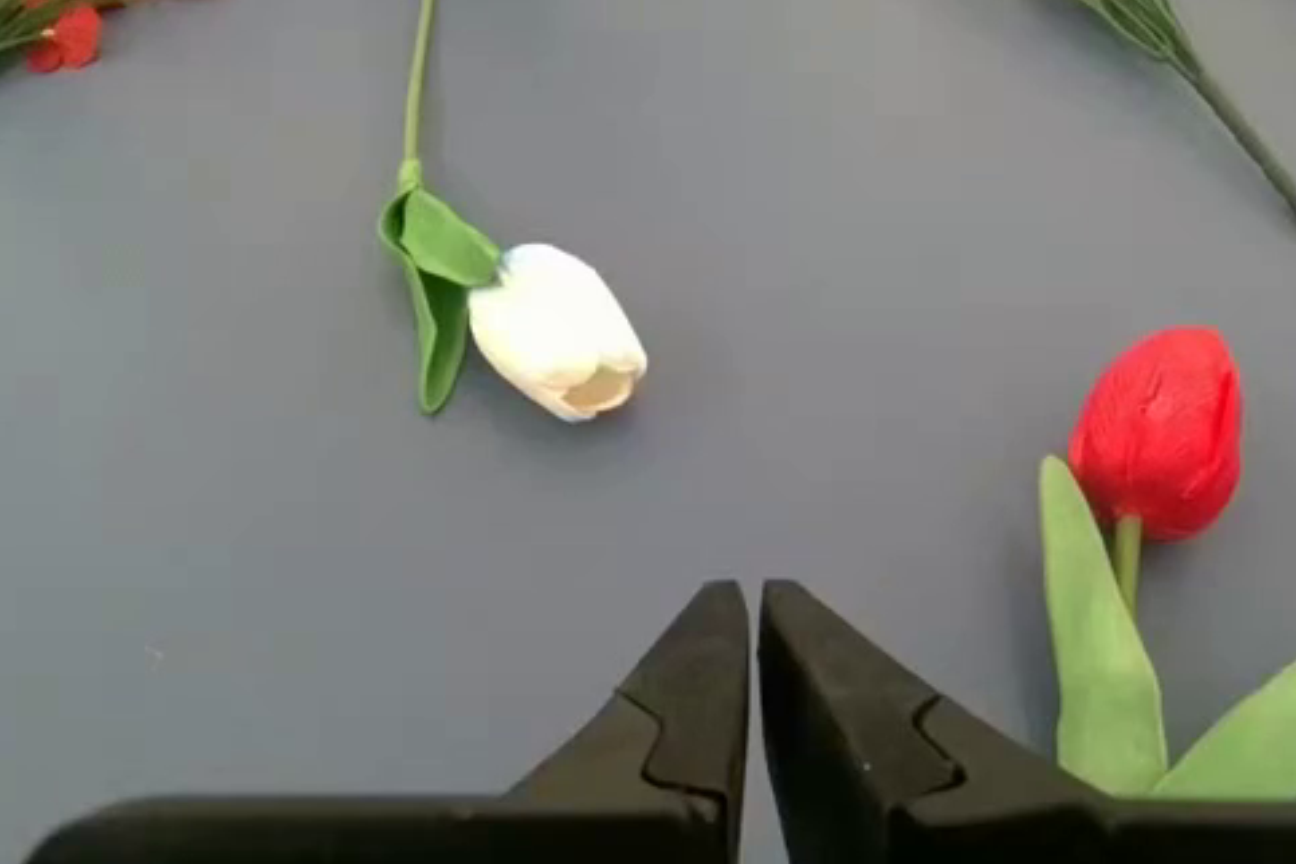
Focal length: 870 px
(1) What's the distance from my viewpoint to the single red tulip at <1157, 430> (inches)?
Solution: 6.6 inches.
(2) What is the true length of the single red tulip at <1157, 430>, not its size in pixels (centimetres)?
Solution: 4.4 centimetres.
